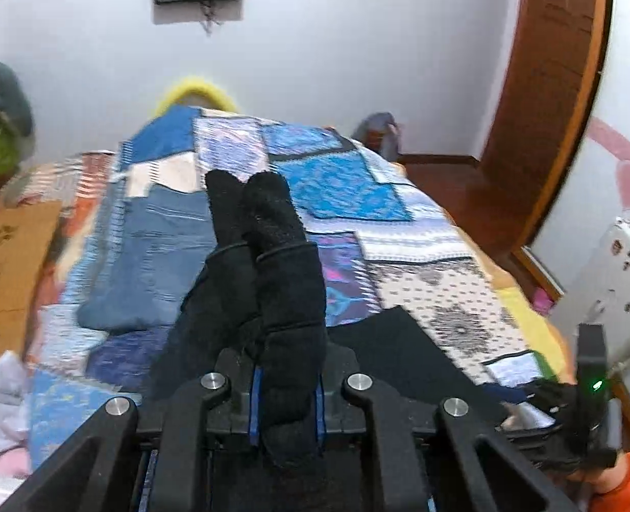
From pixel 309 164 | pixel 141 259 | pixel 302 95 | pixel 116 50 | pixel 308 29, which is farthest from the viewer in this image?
pixel 302 95

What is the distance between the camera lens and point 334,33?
1309 millimetres

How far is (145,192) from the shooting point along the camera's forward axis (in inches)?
21.90

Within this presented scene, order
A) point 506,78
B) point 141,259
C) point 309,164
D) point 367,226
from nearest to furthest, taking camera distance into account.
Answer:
point 141,259, point 367,226, point 309,164, point 506,78

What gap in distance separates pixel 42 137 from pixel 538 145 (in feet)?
9.668

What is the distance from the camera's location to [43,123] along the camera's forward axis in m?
1.013

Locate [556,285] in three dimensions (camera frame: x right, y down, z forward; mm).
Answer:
(1192, 156, 1201)

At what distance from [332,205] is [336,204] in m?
0.011

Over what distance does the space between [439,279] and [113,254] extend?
1.842 feet

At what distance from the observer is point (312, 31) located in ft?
4.167

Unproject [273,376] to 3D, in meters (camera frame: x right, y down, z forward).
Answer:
(-0.012, 0.037, 0.090)

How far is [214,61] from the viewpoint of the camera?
3.998ft

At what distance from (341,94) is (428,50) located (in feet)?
2.129

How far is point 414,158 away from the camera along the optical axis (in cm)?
208.2

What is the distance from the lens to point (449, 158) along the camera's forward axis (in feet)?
7.200

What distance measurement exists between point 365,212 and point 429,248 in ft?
0.461

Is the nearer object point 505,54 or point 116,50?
point 116,50

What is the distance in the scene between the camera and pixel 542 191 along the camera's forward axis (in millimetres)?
1185

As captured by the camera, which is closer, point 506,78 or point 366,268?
point 366,268

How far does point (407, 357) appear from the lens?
12.47 inches

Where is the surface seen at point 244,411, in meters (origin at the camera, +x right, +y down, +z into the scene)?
(-0.018, 0.042, 0.076)

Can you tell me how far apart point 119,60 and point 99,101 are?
0.737 feet
